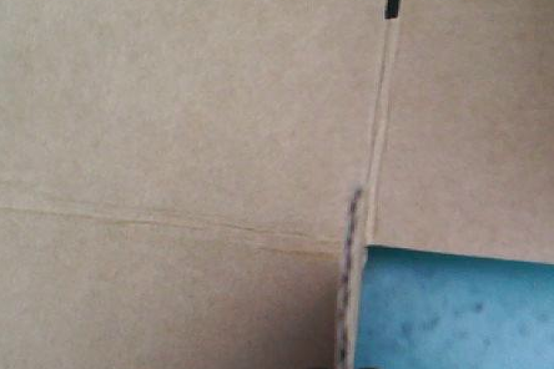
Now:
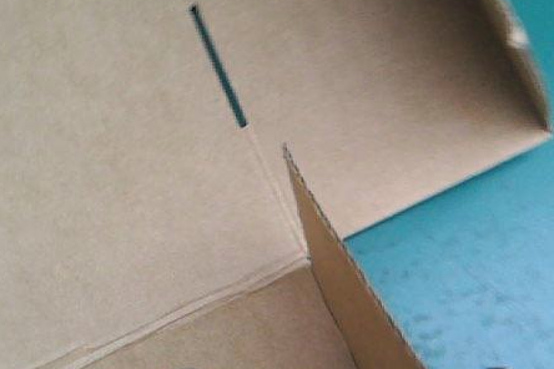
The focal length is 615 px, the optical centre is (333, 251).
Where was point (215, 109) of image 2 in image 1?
out of view
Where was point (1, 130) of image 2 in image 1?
out of view
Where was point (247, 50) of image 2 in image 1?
out of view
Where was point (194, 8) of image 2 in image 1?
out of view
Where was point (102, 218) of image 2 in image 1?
out of view
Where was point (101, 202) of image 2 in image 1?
out of view
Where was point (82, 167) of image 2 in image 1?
out of view
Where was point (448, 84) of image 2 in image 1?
out of view
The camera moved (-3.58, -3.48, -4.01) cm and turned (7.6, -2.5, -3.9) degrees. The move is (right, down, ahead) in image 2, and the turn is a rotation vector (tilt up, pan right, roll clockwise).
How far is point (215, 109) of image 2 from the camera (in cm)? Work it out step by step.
Match in image 1: out of view, so can't triangulate
Estimated depth ≈ 25.2 cm
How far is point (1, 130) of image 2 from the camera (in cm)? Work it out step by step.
Match in image 1: out of view, so can't triangulate
Estimated depth ≈ 25.3 cm
